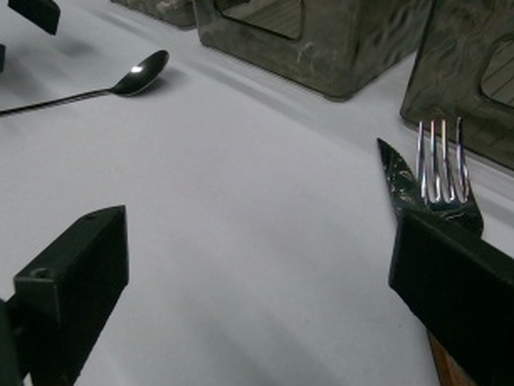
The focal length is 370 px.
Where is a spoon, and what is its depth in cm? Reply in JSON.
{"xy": [140, 78], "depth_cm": 26.7}
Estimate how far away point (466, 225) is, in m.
0.162
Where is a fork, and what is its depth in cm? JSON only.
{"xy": [447, 195], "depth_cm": 17.4}
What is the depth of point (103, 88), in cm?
28.7
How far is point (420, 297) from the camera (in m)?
0.086
